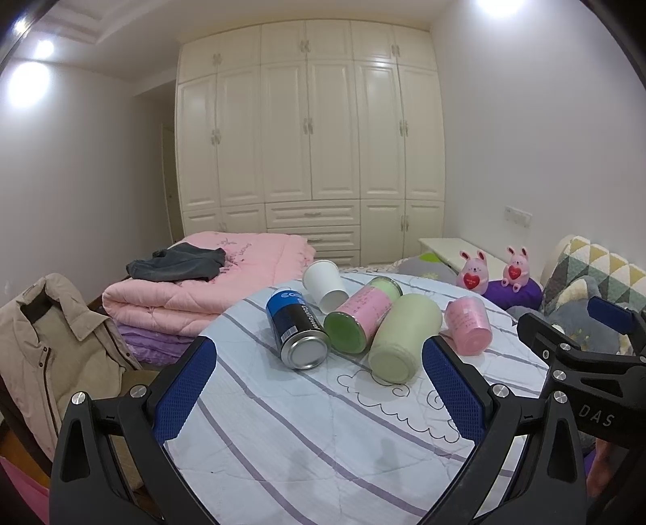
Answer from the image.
For this photo, is the striped quilt at (323, 436) or the surface at (328, 217) closer to the camera?
the striped quilt at (323, 436)

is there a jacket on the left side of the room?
yes, a beige one

Between the white paper cup at (325, 285) and the pink cup at (468, 325), which is further from where the shot was taken?
the white paper cup

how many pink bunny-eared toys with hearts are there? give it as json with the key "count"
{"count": 2}

How far is the pale green cup at (404, 337) from where the picture was taken, in cm?
25.6 centimetres

The folded pink duvet at (202, 291) — depth, in cm?
87.0 centimetres

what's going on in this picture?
a gripper is reaching toward a group of cups and cans on a striped cloth in a bedroom with tall built-in wardrobes.

